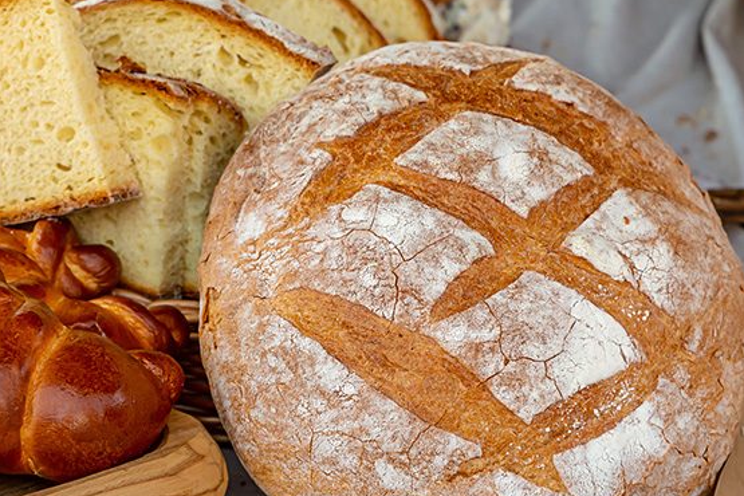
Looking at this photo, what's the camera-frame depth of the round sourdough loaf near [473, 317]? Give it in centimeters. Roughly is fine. 58
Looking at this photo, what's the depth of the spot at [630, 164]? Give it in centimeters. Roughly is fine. 64
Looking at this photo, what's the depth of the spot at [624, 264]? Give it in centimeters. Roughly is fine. 60
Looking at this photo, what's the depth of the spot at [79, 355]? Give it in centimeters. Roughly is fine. 57
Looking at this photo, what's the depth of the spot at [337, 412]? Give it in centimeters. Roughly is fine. 58
